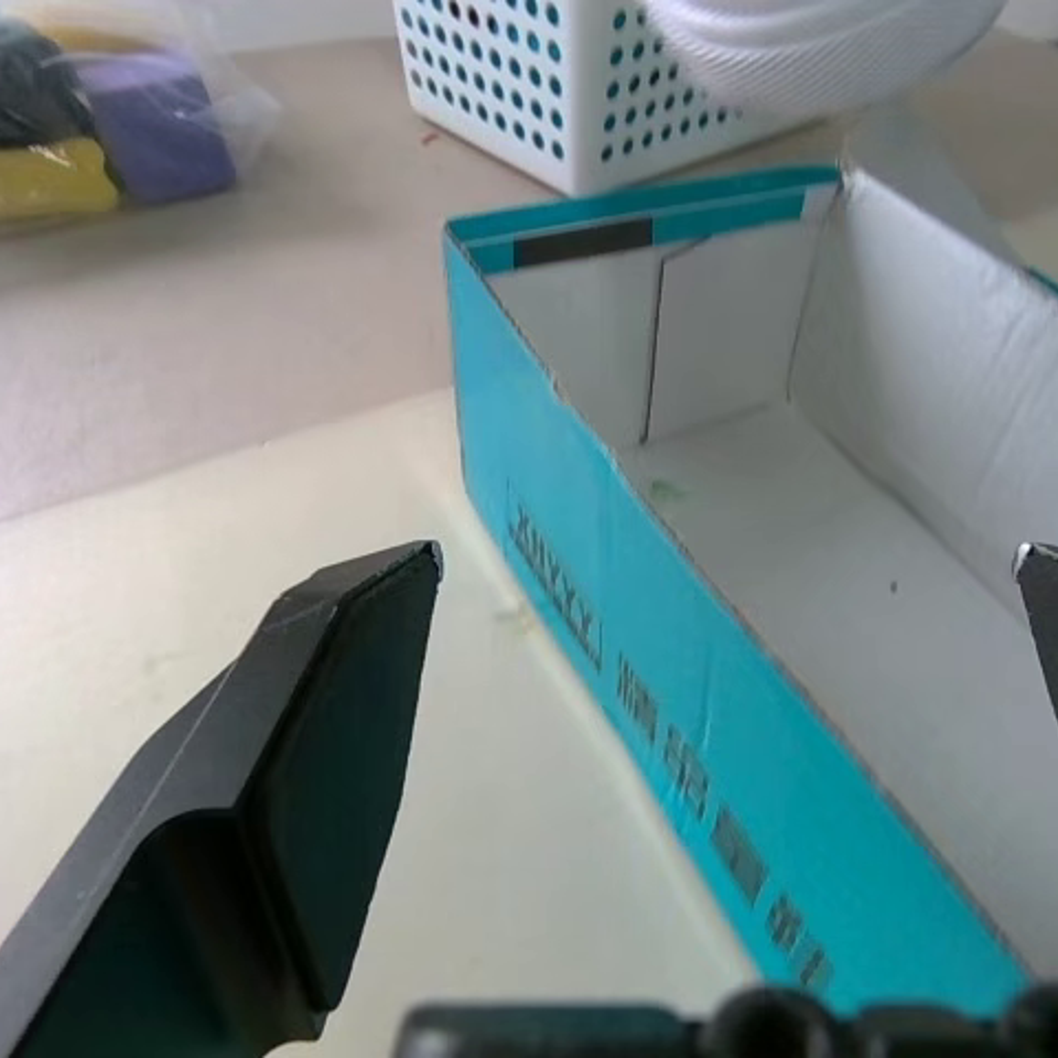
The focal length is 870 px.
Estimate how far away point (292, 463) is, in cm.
27.6
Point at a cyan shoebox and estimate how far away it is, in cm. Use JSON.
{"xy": [774, 419], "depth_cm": 32.1}
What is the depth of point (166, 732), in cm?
6.6
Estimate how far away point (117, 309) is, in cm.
33.4
